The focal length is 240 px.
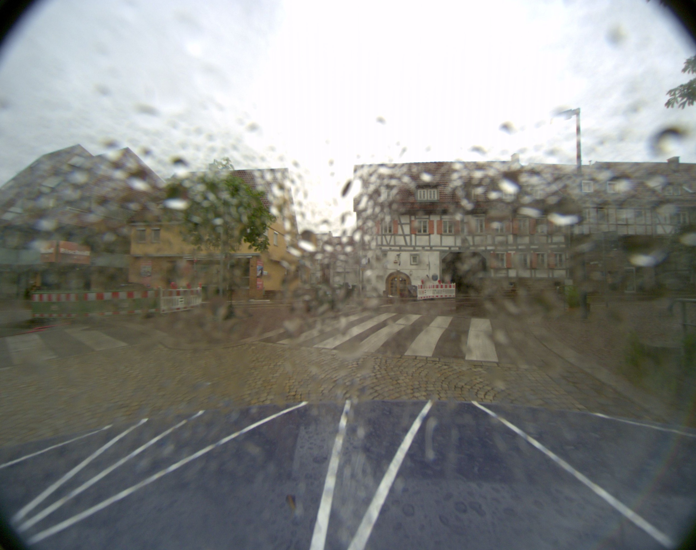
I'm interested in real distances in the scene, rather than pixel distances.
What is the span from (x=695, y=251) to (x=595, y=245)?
5.47 metres

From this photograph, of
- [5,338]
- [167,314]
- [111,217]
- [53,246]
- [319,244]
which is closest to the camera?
[5,338]

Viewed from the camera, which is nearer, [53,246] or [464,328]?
[464,328]

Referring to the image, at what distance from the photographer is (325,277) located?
44496 mm

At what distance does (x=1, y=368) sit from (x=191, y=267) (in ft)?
52.4

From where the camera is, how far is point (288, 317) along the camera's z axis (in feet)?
31.2

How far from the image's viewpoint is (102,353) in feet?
17.6

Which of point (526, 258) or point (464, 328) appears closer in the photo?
point (464, 328)

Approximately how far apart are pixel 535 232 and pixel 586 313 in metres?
15.8

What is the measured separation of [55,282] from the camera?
2546 centimetres

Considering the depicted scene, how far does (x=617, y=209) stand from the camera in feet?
64.6

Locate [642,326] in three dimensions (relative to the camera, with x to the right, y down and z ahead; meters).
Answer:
(7.88, 1.30, 6.56)

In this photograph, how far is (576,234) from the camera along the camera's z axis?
63.4ft

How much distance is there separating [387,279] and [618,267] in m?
18.7

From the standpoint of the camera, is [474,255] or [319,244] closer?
[474,255]

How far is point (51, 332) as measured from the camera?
757 centimetres

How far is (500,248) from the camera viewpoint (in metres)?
19.6

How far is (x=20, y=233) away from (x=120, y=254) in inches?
297

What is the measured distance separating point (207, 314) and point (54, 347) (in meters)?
4.71

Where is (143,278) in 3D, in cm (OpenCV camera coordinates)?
(-1645, 7, 1956)

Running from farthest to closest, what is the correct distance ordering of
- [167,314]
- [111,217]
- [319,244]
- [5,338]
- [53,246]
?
1. [319,244]
2. [111,217]
3. [53,246]
4. [167,314]
5. [5,338]

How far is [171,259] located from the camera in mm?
19391

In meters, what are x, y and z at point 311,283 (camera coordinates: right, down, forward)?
(-7.08, 1.17, 46.22)
